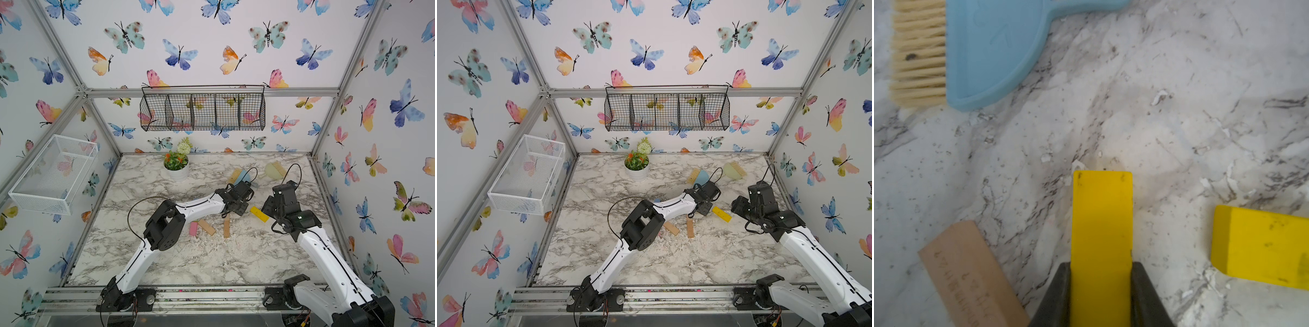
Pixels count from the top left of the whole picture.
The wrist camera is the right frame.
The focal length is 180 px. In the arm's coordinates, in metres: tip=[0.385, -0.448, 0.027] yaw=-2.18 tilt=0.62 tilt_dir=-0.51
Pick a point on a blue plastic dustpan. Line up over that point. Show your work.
Blue plastic dustpan: at (997, 51)
Spot straight below the gripper: (1096, 270)
Error right in the picture: about -0.062 m
Error up in the picture: about 0.121 m
Picture right, in the arm's axes = (cos(yaw), sin(yaw)) = (cos(-2.18), sin(-2.18)) = (-0.572, -0.820)
Picture up, in the arm's axes = (-sin(yaw), cos(yaw)) = (0.820, -0.572)
Move = error right * picture right + error up * picture up = -0.062 * (-0.572, -0.820) + 0.121 * (0.820, -0.572) = (0.135, -0.018) m
New position = tip + move = (0.385, -0.448) + (0.135, -0.018) = (0.520, -0.466) m
Distance to move = sqrt(0.135^2 + (-0.018)^2) = 0.136 m
Lined up to begin with (within 0.02 m)? 0.136 >= 0.02, so no
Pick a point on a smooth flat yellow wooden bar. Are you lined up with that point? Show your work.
Smooth flat yellow wooden bar: at (1101, 218)
Spot straight below the gripper: (1096, 270)
Error right in the picture: about 0.003 m
Error up in the picture: about 0.027 m
Picture right, in the arm's axes = (cos(yaw), sin(yaw)) = (cos(-2.18), sin(-2.18)) = (-0.572, -0.820)
Picture up, in the arm's axes = (-sin(yaw), cos(yaw)) = (0.820, -0.572)
Move = error right * picture right + error up * picture up = 0.003 * (-0.572, -0.820) + 0.027 * (0.820, -0.572) = (0.020, -0.018) m
New position = tip + move = (0.385, -0.448) + (0.020, -0.018) = (0.405, -0.466) m
Distance to move = sqrt(0.020^2 + (-0.018)^2) = 0.027 m
Lined up (within 0.02 m)? 0.027 >= 0.02, so no
